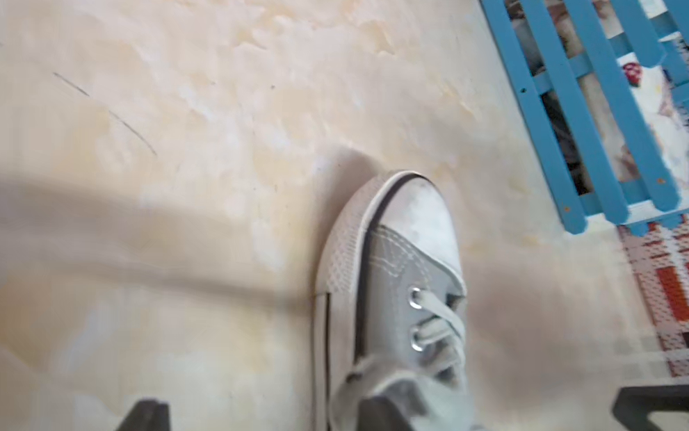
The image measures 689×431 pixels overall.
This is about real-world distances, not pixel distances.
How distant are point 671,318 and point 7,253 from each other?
2.737ft

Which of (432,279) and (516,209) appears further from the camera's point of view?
(516,209)

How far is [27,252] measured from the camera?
0.13 meters

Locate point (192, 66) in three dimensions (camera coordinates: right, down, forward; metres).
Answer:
(-0.071, -0.066, 0.206)

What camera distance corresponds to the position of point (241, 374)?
184 mm

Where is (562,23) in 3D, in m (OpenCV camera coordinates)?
(0.237, -0.204, 0.560)

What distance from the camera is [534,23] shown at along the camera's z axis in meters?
0.57

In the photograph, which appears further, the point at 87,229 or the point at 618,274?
the point at 618,274

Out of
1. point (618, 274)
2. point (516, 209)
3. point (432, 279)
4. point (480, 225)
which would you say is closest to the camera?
point (432, 279)

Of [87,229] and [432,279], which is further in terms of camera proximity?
[432,279]

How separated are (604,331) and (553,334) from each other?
137 mm

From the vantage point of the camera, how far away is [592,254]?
1.972 feet

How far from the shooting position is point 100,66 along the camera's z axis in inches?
6.57

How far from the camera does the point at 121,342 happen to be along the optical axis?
0.490ft

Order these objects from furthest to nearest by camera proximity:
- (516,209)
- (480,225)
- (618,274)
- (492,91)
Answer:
1. (618,274)
2. (492,91)
3. (516,209)
4. (480,225)

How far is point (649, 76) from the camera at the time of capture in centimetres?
58.2

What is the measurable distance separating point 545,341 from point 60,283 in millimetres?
380

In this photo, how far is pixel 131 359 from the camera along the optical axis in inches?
5.92

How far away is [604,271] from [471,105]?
0.28m

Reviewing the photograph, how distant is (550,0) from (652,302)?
1.444ft

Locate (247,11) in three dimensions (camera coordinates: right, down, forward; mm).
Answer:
(-55, -108, 249)

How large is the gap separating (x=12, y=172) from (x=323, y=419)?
0.15 meters

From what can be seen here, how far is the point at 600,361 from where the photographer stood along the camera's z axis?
1.662ft
